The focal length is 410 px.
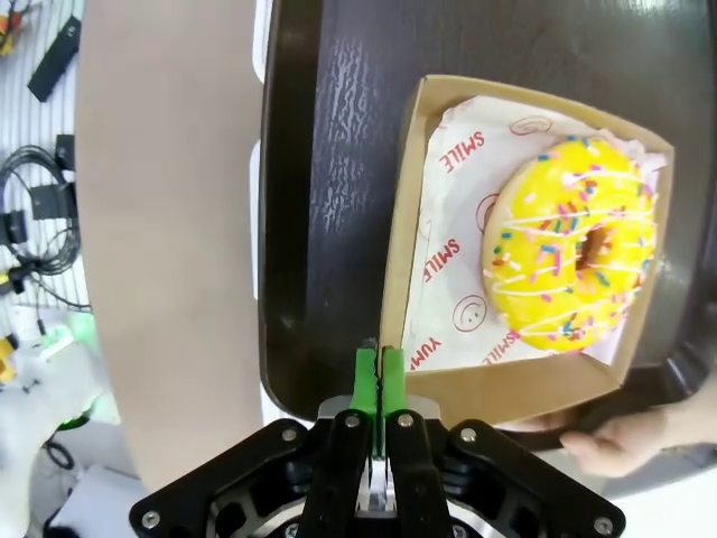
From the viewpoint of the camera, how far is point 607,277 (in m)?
0.148

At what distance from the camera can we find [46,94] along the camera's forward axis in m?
0.491

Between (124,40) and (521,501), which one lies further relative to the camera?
(124,40)

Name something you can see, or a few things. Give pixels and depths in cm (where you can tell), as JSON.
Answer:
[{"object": "tray", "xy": [336, 168]}, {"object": "donut", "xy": [570, 242], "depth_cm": 13.9}, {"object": "box", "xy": [504, 391], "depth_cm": 17.7}]

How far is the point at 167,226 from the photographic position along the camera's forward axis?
1.377ft

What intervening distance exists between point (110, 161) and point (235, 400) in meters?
0.329

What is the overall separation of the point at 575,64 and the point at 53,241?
0.766m

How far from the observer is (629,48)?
6.60 inches

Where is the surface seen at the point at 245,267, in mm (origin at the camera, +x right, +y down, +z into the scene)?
(-123, -10, 429)

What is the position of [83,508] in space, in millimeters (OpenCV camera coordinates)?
(-1224, 1030, 1291)

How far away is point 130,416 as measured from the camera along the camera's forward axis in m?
0.498

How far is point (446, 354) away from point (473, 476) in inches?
3.40

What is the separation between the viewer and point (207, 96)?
0.379 meters

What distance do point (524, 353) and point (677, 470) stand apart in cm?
75.3

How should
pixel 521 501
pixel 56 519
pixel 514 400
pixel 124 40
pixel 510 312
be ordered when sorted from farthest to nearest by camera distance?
pixel 56 519
pixel 124 40
pixel 514 400
pixel 510 312
pixel 521 501

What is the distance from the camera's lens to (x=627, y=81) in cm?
17.2

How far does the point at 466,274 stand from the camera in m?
0.161

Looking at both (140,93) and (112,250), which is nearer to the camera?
(140,93)
